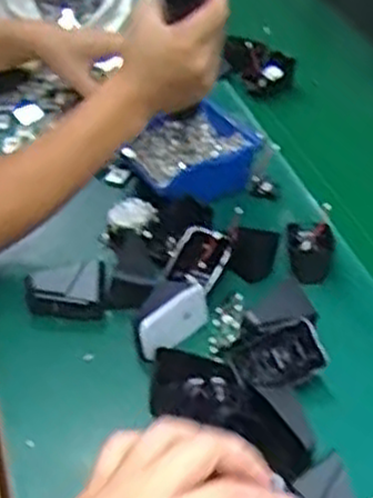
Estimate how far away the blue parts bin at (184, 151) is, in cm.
82.5
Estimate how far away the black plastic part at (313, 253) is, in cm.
75.1
